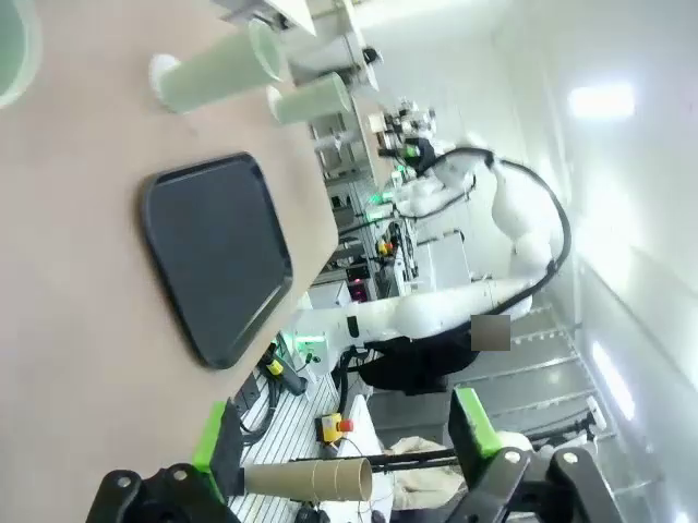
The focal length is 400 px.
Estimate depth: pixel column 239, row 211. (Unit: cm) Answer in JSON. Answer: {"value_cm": 61.3}
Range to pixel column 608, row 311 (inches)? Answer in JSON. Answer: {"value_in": 120.2}
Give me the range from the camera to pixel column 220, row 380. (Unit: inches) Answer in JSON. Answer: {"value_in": 19.2}
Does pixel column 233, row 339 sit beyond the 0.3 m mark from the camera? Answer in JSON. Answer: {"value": true}
